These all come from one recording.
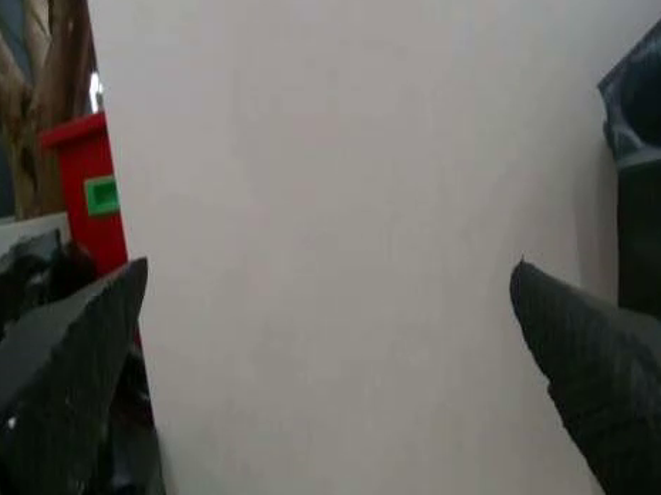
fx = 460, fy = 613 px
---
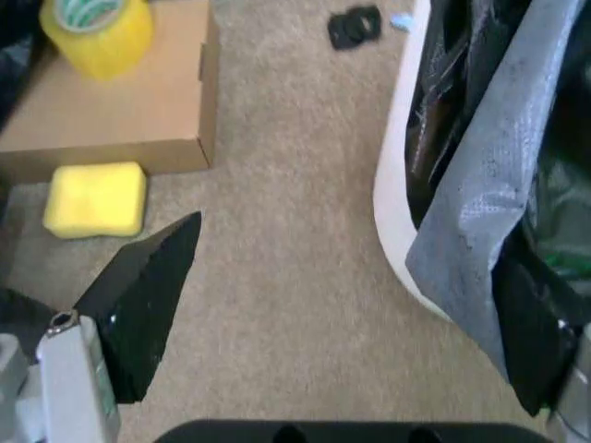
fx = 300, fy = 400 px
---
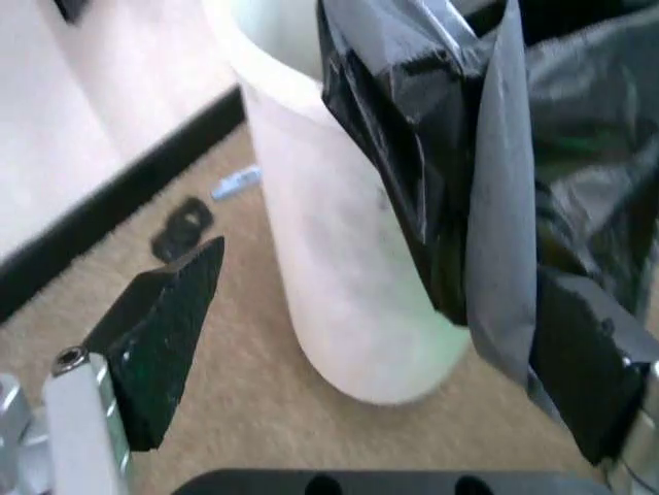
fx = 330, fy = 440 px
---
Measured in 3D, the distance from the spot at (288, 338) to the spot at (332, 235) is 8 inches.
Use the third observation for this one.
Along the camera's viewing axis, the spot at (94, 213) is 17 inches out.
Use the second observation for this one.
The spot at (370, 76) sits 18 inches from the camera.
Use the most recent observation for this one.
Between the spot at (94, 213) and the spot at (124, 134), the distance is 3 inches.
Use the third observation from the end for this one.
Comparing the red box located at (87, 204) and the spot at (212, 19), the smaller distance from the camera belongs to the spot at (212, 19).
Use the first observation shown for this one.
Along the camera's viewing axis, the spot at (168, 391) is 20 inches out.
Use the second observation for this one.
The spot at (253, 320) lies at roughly 14 inches from the camera.
